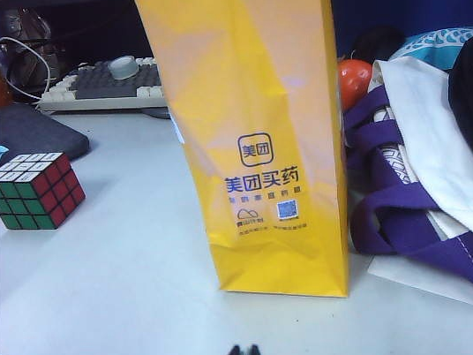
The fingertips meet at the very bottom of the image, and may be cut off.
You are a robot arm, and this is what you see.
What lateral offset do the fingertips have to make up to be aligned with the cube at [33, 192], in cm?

Left: 23.4cm.

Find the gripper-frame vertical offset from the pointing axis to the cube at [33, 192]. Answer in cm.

Down: 11.6cm.

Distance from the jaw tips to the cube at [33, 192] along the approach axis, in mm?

Around 264mm.

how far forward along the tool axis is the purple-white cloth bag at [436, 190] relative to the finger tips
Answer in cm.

Around 19.1cm.

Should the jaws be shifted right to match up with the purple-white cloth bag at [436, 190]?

Yes.

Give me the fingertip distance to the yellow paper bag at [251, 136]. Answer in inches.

Around 5.9in.

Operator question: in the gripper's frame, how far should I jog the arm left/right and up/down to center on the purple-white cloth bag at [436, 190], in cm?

Right: 11.6cm / down: 6.6cm.

